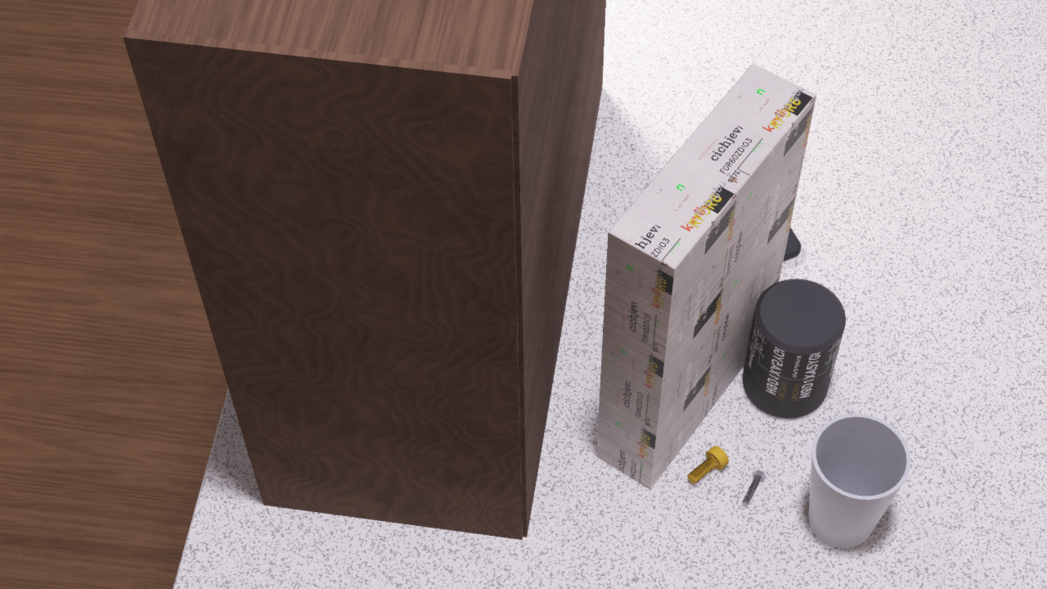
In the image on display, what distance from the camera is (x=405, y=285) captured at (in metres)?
1.082

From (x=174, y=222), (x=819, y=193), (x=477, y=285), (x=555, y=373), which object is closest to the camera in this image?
(x=477, y=285)

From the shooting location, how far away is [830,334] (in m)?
1.343

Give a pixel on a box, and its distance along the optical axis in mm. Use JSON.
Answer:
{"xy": [697, 271], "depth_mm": 1177}

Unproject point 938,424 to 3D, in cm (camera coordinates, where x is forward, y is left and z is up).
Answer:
(142.1, -35.4, -11.1)

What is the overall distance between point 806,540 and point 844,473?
0.063 metres

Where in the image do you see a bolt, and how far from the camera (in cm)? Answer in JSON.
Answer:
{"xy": [753, 486], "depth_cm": 138.1}

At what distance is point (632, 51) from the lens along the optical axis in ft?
5.470

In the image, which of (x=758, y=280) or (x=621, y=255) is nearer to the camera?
(x=621, y=255)

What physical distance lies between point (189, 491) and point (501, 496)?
922mm

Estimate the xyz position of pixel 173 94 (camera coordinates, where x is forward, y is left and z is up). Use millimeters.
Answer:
(957, 201, 115)

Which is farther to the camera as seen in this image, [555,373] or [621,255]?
[555,373]

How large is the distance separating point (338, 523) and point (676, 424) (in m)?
0.290

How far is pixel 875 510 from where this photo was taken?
1.288 meters

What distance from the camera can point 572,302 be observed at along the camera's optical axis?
1496 mm

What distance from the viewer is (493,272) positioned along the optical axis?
105.5cm

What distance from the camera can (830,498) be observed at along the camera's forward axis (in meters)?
1.284

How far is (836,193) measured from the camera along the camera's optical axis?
61.54 inches

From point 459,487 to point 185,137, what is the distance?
1.402ft
